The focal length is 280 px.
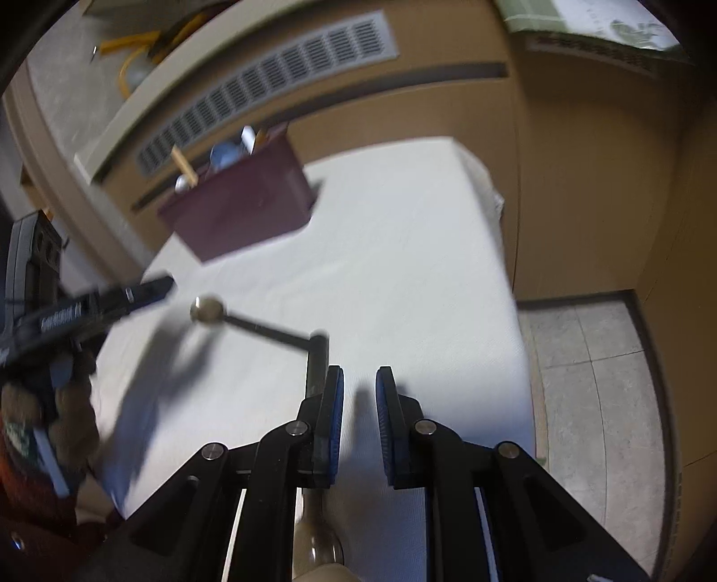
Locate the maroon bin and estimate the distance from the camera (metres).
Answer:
(243, 210), 0.266 metres

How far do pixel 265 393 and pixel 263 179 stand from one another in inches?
7.67

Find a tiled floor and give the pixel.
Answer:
[592, 385]

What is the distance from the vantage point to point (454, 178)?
26.0 cm

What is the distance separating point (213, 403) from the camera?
0.585ft

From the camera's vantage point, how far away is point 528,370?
0.422 feet

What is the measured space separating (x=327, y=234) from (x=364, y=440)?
19.5cm

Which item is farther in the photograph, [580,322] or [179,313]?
[580,322]

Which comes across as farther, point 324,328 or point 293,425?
point 324,328

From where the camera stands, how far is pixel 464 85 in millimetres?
275

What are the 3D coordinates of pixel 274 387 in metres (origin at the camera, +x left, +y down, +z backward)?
(0.055, 0.056, -0.172)

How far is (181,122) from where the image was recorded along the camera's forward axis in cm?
35.4

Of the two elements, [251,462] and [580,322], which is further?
[580,322]

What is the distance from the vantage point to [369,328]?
0.580ft

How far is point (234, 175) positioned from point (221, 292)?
12.3 cm

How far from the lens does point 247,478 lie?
6.5cm

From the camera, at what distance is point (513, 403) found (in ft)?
0.386

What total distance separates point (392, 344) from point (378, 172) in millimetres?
245

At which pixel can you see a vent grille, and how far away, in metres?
(269,89), 0.315 metres

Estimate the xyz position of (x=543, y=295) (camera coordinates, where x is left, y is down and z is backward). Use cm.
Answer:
(-46.2, -1.9, -57.2)
